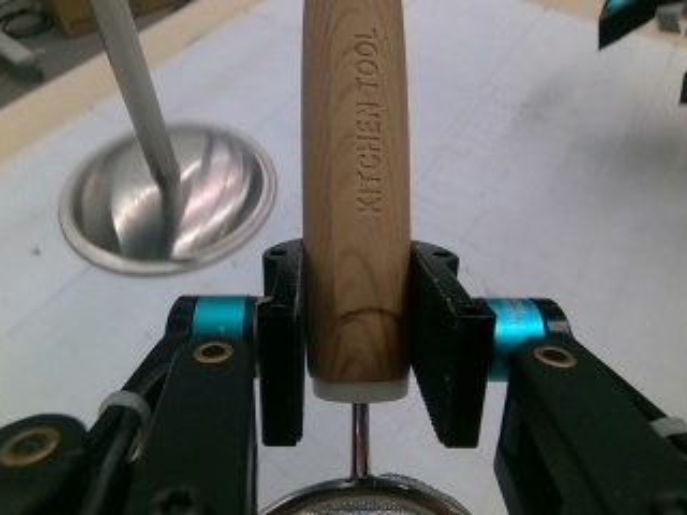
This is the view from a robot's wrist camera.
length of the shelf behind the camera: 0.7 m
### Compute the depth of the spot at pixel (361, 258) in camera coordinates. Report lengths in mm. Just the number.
84

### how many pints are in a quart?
2 pints

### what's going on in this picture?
a black gripper with teal accents is holding a wooden-handled kitchen tool over a pale surface, with a shiny metal bowl-like object behind it.

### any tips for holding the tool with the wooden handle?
grip it firmly around the wooden part and keep it steady so it doesn't twist or slip.

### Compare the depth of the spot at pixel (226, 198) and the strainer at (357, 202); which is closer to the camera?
strainer at (357, 202)

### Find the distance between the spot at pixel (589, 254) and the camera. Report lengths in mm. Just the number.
310

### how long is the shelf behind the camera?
0.7 m

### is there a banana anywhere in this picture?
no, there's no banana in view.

